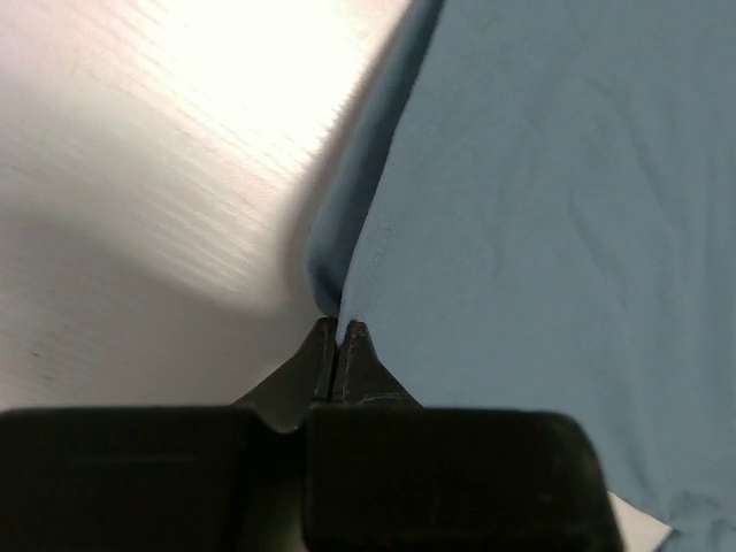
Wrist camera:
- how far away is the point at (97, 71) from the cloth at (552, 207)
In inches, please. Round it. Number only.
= 7
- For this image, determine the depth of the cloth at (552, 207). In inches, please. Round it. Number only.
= 8
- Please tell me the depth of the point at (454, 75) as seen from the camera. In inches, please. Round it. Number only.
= 6
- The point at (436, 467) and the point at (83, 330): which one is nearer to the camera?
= point at (436, 467)
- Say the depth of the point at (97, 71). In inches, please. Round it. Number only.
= 5
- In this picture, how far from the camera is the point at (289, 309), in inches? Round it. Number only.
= 7
